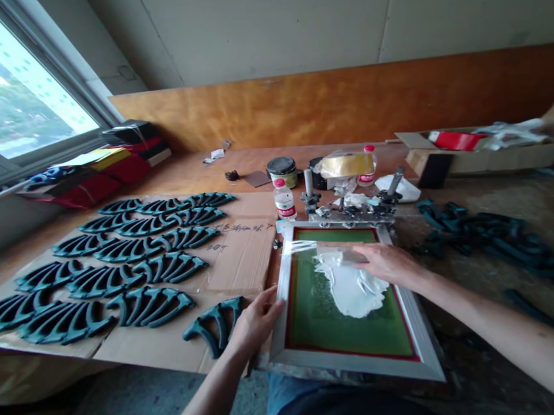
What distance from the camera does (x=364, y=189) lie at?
0.850 metres

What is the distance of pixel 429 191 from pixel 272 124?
36.76 inches

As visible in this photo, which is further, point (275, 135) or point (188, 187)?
point (275, 135)

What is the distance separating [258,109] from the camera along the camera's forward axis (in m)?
1.080

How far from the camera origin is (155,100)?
1119 millimetres

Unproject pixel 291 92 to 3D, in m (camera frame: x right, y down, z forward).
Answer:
(0.073, -0.782, 0.969)

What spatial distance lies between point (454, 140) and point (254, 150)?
3.470ft

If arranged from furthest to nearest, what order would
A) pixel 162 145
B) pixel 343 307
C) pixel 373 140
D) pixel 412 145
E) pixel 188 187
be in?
pixel 162 145 > pixel 373 140 > pixel 188 187 > pixel 412 145 > pixel 343 307

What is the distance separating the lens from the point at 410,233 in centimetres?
61.2

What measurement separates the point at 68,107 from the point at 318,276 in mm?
1986

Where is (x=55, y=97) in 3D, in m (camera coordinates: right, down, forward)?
(-1.408, -0.930, 1.240)

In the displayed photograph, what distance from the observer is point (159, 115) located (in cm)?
122.3

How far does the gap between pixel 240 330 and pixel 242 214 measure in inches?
20.19

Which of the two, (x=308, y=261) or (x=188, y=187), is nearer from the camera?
(x=308, y=261)

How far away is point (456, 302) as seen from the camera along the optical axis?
0.260 m

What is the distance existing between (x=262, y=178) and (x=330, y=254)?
0.658 metres

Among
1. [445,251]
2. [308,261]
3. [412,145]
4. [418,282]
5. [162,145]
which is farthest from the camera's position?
[162,145]

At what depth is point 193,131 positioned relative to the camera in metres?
1.314

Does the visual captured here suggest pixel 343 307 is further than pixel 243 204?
No

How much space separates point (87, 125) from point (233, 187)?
1347 mm

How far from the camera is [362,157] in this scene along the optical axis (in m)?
0.373

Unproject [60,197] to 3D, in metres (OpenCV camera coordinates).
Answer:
(-0.981, -0.062, 0.935)

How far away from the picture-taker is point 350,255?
14.99 inches
